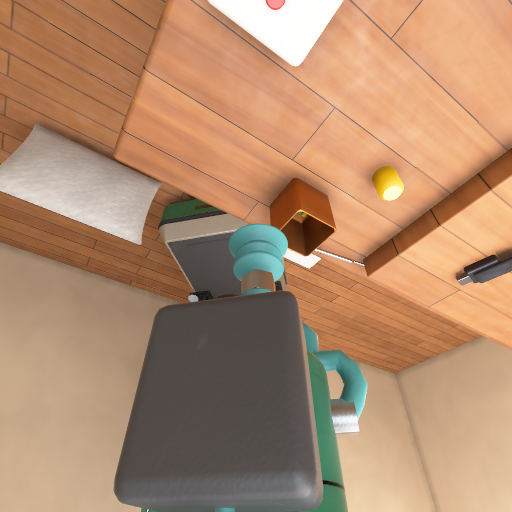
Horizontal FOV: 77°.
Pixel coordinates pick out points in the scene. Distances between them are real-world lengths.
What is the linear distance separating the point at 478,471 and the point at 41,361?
2.70 metres

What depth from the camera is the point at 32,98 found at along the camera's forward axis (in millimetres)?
1144

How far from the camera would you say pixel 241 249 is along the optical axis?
12.6 centimetres

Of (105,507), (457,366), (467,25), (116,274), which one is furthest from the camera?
(457,366)

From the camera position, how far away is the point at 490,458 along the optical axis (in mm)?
2089

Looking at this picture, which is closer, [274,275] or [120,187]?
[274,275]

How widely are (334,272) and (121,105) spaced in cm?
133.1

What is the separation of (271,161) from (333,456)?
494mm

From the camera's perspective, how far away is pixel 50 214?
1.53 m

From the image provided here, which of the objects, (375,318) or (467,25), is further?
(375,318)

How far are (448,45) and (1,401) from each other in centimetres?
178.9

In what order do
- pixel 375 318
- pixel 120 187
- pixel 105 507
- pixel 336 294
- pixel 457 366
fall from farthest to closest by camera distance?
pixel 457 366, pixel 375 318, pixel 336 294, pixel 105 507, pixel 120 187

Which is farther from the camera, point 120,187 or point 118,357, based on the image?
point 118,357

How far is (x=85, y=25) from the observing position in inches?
38.81

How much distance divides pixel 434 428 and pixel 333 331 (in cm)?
110.3

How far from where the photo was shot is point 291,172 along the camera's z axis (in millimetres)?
540

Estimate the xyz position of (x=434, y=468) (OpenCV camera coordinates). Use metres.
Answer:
(1.303, 1.551, 2.343)

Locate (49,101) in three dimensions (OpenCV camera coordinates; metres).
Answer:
(-0.740, -0.554, 1.151)

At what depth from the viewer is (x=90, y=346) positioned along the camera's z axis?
1619 millimetres

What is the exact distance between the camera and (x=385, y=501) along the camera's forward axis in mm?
2054

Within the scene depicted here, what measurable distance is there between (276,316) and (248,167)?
0.50 meters

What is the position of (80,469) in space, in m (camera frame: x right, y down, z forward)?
(-0.723, 0.880, 1.324)

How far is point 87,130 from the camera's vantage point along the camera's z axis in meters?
1.23
